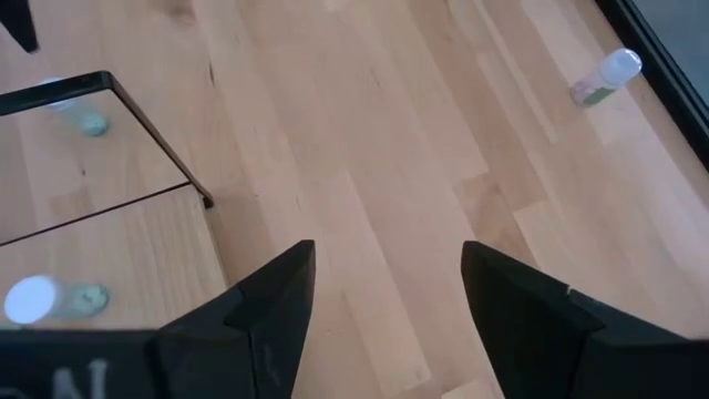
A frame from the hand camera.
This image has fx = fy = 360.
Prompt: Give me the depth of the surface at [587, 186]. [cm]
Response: The surface at [587, 186] sits about 38.7 cm away.

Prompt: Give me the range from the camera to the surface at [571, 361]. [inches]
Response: 2.4 in or so.

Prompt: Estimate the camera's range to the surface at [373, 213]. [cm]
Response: Roughly 35.5 cm.

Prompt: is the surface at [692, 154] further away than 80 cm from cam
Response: No.

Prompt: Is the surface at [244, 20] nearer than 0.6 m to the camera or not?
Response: Yes.

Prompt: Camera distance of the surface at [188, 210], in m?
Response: 0.292 m or so.

